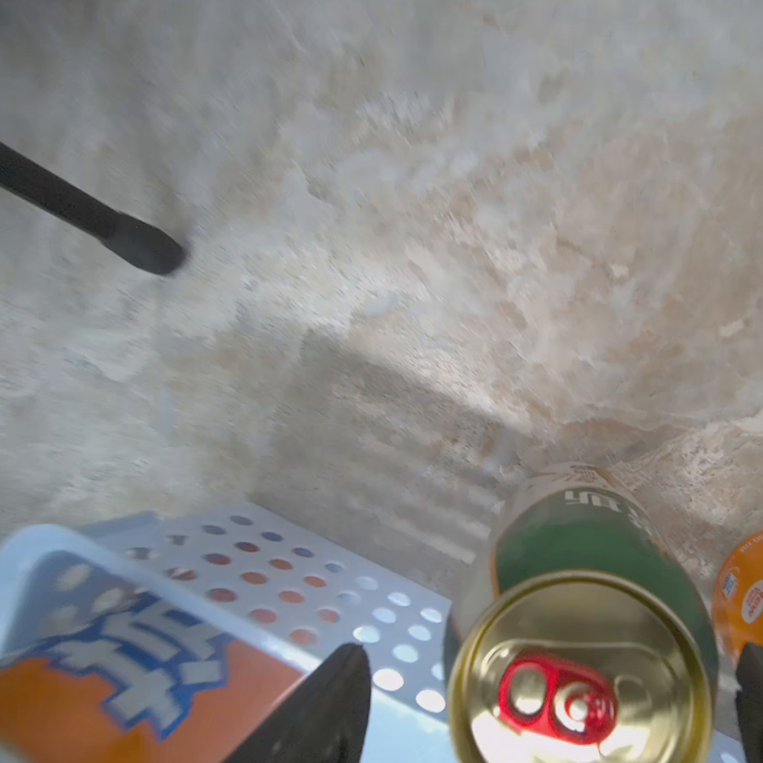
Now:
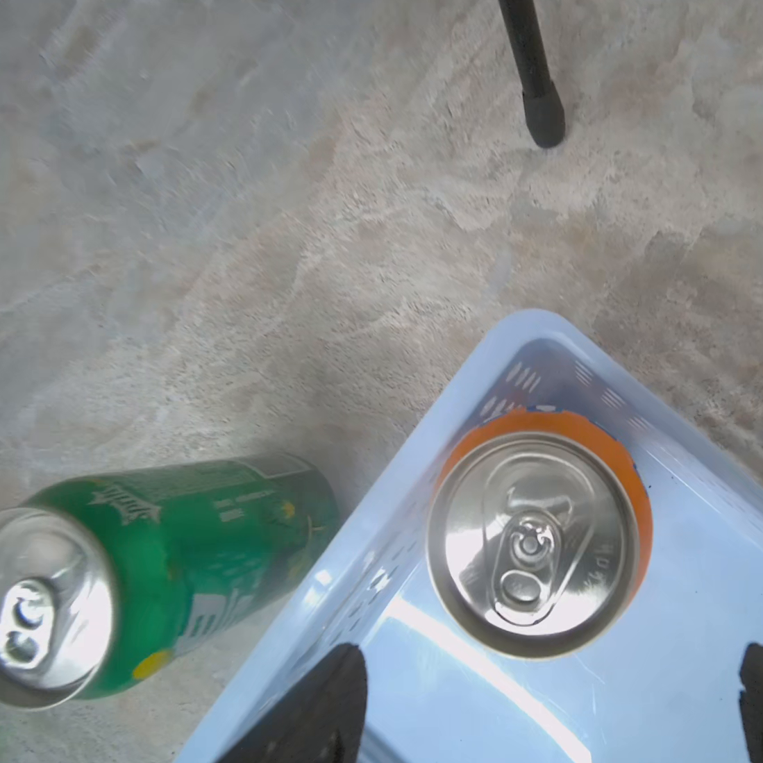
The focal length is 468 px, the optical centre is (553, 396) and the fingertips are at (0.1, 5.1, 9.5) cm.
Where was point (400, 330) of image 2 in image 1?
[80, 502]
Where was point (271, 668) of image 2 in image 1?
out of view
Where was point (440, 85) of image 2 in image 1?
[49, 235]
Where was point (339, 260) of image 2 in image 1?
out of view
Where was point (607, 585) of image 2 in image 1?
out of view
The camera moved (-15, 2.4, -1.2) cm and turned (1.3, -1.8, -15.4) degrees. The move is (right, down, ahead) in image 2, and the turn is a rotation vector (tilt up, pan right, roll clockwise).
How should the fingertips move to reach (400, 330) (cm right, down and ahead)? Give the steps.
Same point in image 1: (80, 502)
Lens distortion: small
Corrected for the turn = (80, 502) rotated by (-1.3, 1.8, 15.4) degrees = (96, 386)
Shift in x = 96 - 400 = -304 px
Pixels from centre = 96 - 553 = -457 px
Depth = (focal length * move right - pixels from centre * move ahead) / shift = (468 * (-15) - (-457) * (-1.2)) / (-304) = (-7020 - 548.4) / (-304) = -7568.4 / (-304) = 24.9 cm
Right of the camera: about -8.1 cm
Down from the camera: about -3.3 cm
Offset = (right, down, depth) - fingertips = (-8.1, -3.3, 24.9) - (0.1, 5.1, 9.5) = (-8.2, -8.4, 15.4) cm
Between the fingers? no
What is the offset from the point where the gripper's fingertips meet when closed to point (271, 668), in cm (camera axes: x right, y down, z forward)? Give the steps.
Same point in image 1: out of view, so can't triangulate
Depth by eye: about 16.4 cm
Right of the camera: about -9.9 cm
Down from the camera: about 8.9 cm
Offset = (right, down, depth) - fingertips = (-9.9, 8.9, 16.4) - (0.1, 5.1, 9.5) = (-10.0, 3.8, 6.9) cm
Between the fingers? no
